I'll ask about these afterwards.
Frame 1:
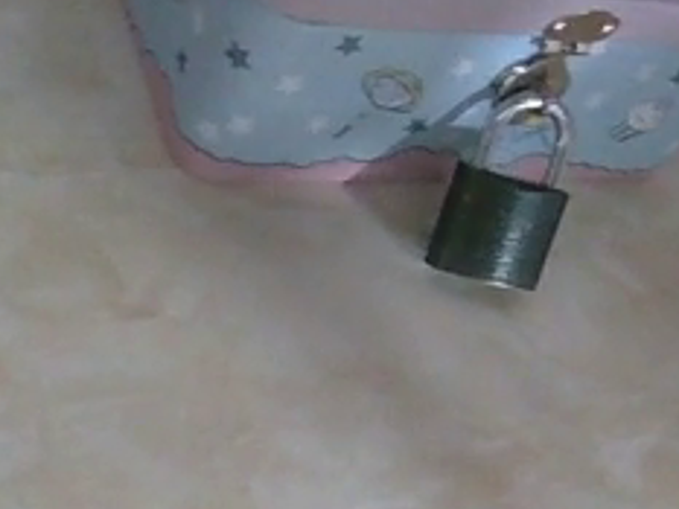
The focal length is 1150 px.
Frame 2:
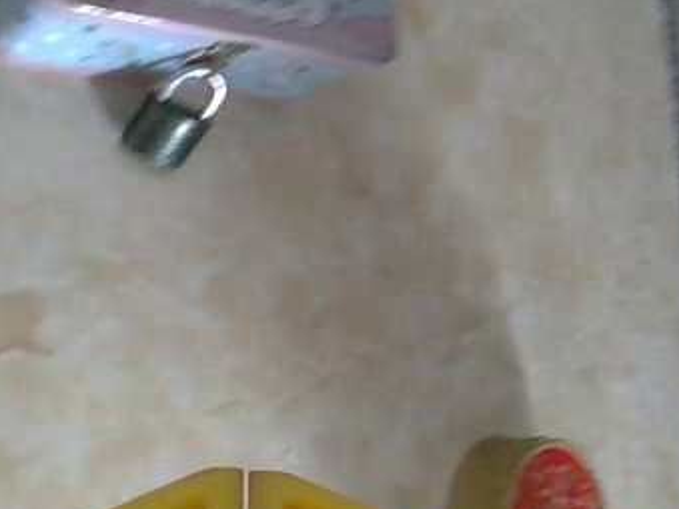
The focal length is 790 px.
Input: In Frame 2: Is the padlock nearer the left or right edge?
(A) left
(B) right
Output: (A) left
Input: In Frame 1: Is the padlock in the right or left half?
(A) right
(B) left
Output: (A) right
